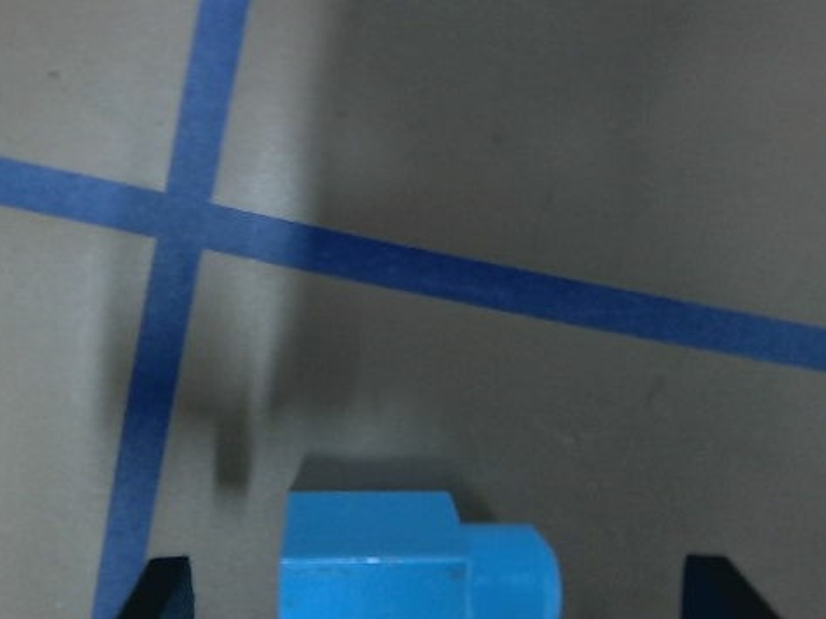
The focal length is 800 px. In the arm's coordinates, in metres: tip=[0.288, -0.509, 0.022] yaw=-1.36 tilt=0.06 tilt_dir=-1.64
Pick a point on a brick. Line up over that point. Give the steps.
Brick: pixel (375, 590)
Where the gripper would land: (443, 569)
Offset right in the image ~ -0.014 m
Offset up in the image ~ -0.002 m
Image right, in the arm's axes = (cos(yaw), sin(yaw)) = (cos(-1.36), sin(-1.36)) = (0.209, -0.978)
Image up, in the arm's axes = (-sin(yaw), cos(yaw)) = (0.978, 0.209)
Move = offset right * image right + offset up * image up = -0.014 * (0.209, -0.978) + (-0.002) * (0.978, 0.209) = (-0.005, 0.013) m
Target = tip + move = (0.288, -0.509) + (-0.005, 0.013) = (0.283, -0.496) m
Distance to move = sqrt((-0.005)**2 + 0.013**2) = 0.014 m
Already lined up (within 0.02 m)? 0.014 < 0.02, so yes
